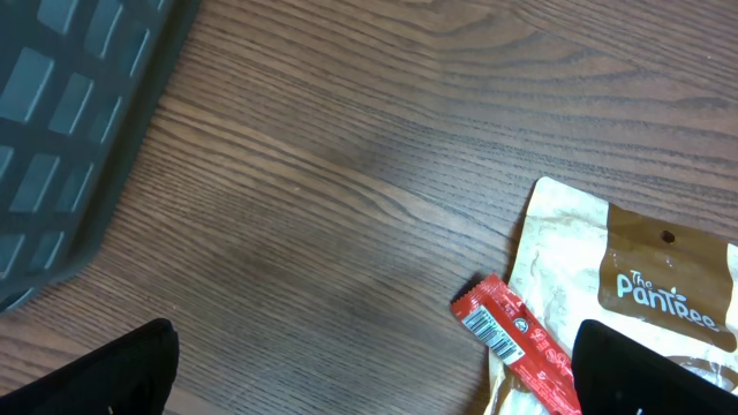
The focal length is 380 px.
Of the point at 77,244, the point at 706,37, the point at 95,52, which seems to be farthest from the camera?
the point at 706,37

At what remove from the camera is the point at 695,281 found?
0.658ft

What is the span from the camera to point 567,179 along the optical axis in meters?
0.222

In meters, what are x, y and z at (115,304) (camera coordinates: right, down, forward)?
(-0.154, 0.058, 0.225)

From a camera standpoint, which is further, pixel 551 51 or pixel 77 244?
pixel 551 51

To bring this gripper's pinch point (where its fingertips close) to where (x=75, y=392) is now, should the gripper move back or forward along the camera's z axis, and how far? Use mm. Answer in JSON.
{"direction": "back", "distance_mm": 35}

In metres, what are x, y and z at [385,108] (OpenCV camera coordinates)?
(0.009, -0.061, 0.227)

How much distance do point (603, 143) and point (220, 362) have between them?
0.263 metres

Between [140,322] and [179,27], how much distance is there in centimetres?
17.8

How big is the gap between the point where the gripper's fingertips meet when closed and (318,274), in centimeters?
13.1

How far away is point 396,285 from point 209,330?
11.4 cm

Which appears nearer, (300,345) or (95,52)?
(95,52)

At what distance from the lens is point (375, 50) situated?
23.0 centimetres

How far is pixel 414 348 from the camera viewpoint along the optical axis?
218mm

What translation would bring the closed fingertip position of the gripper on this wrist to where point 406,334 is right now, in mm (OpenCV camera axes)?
(22, 40, 124)

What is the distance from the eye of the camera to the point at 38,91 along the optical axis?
0.137 m

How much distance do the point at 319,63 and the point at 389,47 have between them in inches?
1.72

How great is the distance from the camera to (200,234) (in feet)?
0.740

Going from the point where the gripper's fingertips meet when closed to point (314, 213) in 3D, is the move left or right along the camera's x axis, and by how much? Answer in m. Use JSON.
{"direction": "left", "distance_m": 0.033}

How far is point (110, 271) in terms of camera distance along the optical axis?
0.226m

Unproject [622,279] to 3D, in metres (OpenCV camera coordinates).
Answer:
(0.134, 0.038, 0.198)

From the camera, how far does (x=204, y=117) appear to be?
0.230m

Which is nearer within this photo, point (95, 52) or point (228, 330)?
point (95, 52)

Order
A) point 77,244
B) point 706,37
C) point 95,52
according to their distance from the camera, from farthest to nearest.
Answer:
1. point 706,37
2. point 77,244
3. point 95,52

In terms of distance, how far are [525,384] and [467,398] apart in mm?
34

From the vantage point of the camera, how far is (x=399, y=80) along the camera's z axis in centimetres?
22.8

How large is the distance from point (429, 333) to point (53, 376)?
18.5cm
